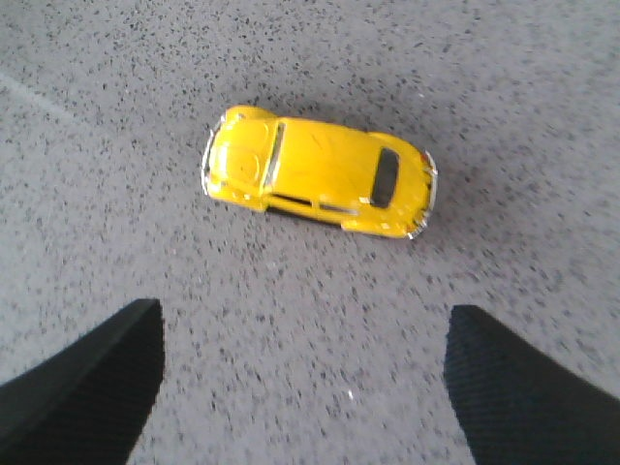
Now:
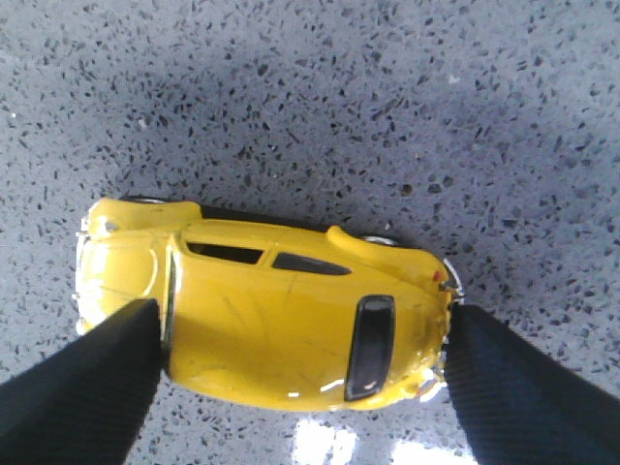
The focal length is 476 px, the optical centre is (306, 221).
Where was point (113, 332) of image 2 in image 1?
on the gripper
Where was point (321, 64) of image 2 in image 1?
out of view
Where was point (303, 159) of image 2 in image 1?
out of view
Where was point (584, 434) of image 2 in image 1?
on the gripper
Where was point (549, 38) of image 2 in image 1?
out of view
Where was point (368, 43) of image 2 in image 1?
out of view
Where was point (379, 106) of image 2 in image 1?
out of view
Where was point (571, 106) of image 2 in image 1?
out of view
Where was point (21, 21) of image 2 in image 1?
[480, 61]
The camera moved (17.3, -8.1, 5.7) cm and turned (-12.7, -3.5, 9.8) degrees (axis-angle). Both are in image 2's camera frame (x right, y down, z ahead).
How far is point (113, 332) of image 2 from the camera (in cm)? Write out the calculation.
Match in image 1: it moves with the camera, so can't triangulate
Depth by eye ≈ 9.5 cm
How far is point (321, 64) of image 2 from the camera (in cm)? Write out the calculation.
Match in image 1: out of view, so can't triangulate
Depth by eye ≈ 13.7 cm
